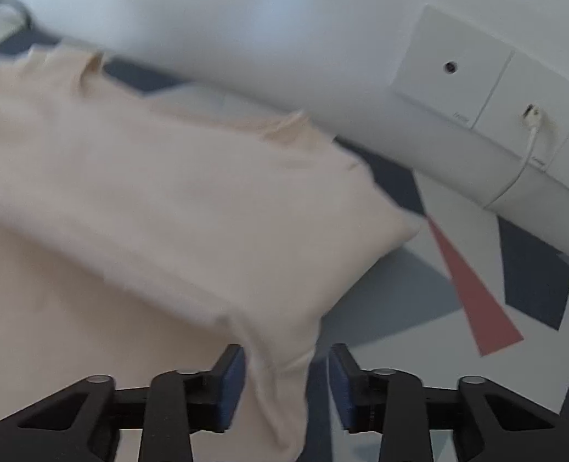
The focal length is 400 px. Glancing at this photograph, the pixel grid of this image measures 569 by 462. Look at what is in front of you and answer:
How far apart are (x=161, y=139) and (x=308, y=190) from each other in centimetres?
10.6

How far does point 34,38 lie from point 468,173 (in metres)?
0.548

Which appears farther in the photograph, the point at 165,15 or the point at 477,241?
the point at 165,15

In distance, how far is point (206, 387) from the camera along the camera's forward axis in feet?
0.300

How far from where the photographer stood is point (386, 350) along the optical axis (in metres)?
0.238

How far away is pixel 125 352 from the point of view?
0.192 metres

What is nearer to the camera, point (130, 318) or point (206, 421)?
point (206, 421)

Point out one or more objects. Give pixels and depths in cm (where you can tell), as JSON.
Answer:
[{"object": "socket strip", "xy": [553, 136], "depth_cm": 31.9}, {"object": "cream garment", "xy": [97, 202], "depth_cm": 22.1}, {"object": "cream cloth", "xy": [279, 367]}]

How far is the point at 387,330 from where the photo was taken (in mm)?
249

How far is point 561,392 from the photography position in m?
0.243

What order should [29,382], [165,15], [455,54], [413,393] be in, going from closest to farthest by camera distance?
[413,393] → [29,382] → [455,54] → [165,15]

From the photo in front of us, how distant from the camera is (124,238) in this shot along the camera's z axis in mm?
204

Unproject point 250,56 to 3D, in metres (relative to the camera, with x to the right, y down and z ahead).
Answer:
(-0.034, -0.176, 0.388)

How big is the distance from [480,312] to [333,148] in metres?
0.171

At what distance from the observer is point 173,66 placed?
16.64 inches

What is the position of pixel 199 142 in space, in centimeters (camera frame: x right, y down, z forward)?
(-5.7, -5.9, 26.8)

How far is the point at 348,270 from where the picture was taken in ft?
0.741

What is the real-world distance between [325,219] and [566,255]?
12.07 inches
